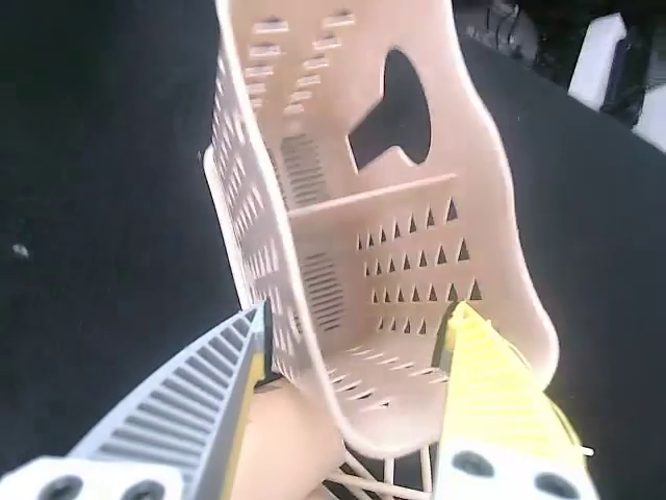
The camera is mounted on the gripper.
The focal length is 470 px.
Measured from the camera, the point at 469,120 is 15.9cm away.
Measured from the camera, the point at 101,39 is 27.4cm away.
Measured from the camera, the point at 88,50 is 27.2cm away.
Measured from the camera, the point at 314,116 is 25.7cm away.
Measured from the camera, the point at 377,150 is 30.7cm away.
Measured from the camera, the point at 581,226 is 33.8cm away.
